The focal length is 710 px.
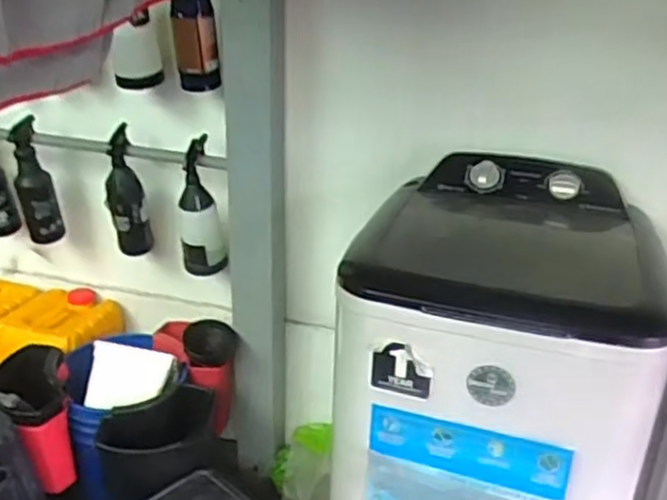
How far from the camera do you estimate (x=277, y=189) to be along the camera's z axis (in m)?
1.481

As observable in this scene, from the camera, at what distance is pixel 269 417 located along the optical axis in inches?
69.31

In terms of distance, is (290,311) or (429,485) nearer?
(429,485)

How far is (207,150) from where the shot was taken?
1.482m

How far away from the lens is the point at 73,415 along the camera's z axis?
4.845 ft

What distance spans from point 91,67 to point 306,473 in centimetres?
118.4

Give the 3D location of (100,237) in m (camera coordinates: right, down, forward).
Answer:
(-0.566, -0.031, 1.739)

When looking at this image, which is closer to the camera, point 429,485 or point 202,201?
point 429,485

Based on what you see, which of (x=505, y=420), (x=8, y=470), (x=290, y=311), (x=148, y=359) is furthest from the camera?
(x=290, y=311)

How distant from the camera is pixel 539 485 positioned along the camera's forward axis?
1.034 meters

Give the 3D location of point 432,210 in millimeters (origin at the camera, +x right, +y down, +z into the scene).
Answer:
(181, -72, 1298)

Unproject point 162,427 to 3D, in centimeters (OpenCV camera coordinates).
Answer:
(-35.0, 36.5, 146.7)

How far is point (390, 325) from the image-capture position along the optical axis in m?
1.020

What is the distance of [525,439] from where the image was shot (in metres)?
1.016

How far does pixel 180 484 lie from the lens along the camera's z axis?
4.707 feet

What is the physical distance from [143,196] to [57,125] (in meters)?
0.251

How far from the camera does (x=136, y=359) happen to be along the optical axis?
1.571m

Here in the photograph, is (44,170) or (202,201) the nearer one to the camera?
(202,201)

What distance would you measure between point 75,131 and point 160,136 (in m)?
0.209

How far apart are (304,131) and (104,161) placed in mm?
536

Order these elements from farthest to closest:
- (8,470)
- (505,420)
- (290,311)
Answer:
1. (290,311)
2. (8,470)
3. (505,420)

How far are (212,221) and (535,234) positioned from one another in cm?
67.8

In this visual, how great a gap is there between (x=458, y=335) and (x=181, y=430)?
0.741 meters
